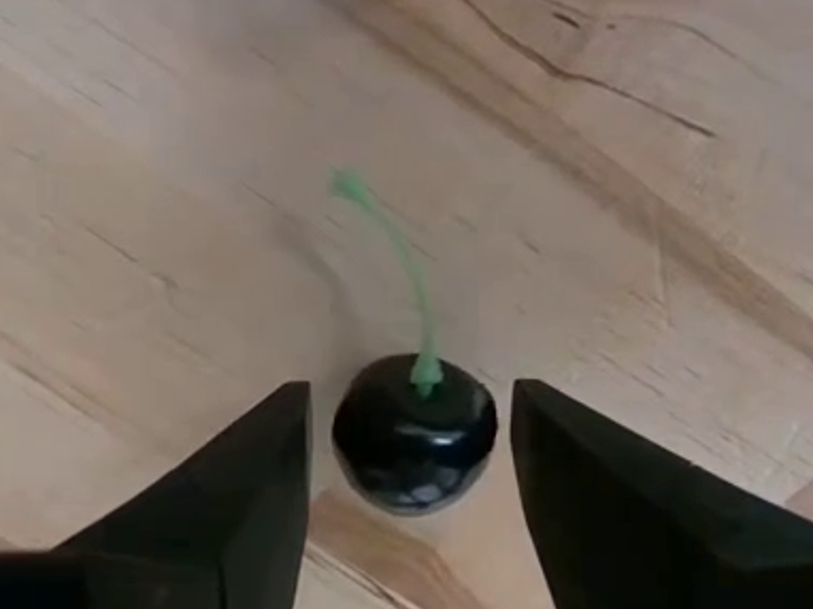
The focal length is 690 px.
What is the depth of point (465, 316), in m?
0.12
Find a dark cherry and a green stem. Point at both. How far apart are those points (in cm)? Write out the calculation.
Dark cherry: pixel (411, 437), depth ≈ 10.2 cm
Green stem: pixel (428, 369), depth ≈ 10.7 cm
Gap in the image plane ≈ 1.0 cm
Depth gap = 10.7 - 10.2 = 0.5 cm
Total distance = sqrt(gap in the image plane^2 + depth gap^2) = sqrt(1.0^2 + 0.5^2) = 1.1 cm
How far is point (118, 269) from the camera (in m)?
0.12
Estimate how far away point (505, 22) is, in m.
0.10
